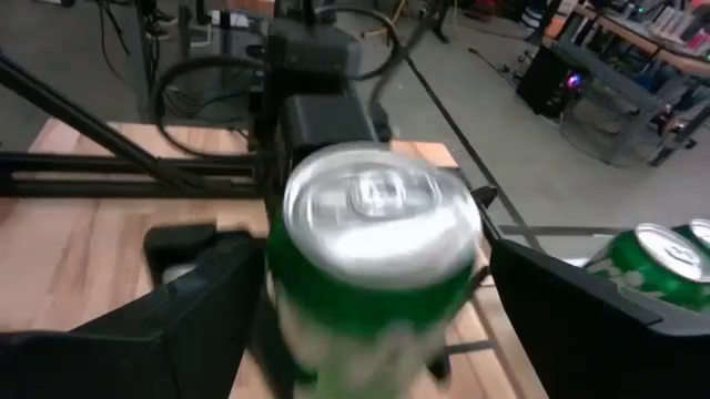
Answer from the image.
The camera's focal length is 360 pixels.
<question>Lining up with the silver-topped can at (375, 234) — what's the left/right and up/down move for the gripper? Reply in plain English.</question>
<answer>The alignment correction needed for the silver-topped can at (375, 234) in the gripper's frame is 0.005 meters left and 0.015 meters up.</answer>
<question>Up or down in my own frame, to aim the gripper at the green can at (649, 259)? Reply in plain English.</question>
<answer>To aim directly at the green can at (649, 259), the end effector must shift, in its own frame, down.</answer>
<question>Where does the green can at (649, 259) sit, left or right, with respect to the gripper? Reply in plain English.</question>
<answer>Relative to my fingers, the green can at (649, 259) is on my right.</answer>
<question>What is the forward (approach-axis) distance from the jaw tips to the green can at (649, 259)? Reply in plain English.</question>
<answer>Counting only the direction the gripper points, the green can at (649, 259) is ahead of the jaw tips by 0.130 meters.</answer>
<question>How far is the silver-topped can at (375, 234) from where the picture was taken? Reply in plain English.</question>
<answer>The camera is separated from the silver-topped can at (375, 234) by 0.090 meters.</answer>
